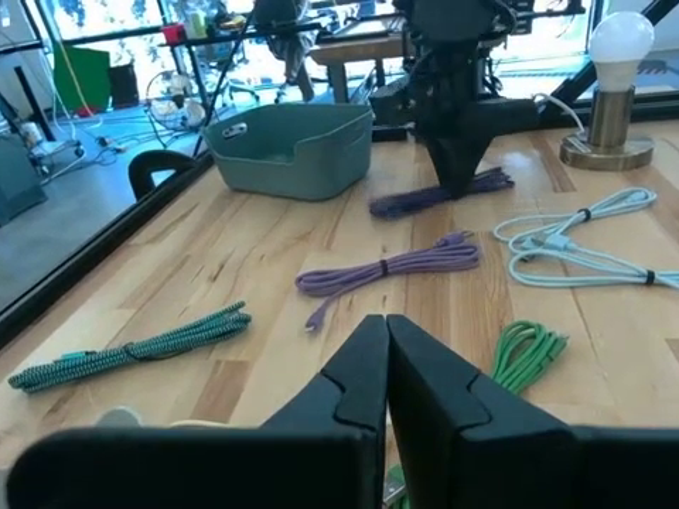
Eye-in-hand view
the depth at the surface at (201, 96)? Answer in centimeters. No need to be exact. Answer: 414 centimeters or so.
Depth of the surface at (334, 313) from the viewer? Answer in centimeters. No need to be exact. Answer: About 35 centimeters from the camera.
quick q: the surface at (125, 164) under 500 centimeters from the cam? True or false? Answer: true
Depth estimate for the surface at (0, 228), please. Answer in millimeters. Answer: I'd estimate 2942 millimeters.
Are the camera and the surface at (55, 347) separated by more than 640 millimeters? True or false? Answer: false
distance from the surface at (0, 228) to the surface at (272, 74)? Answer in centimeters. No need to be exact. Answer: My estimate is 255 centimeters.
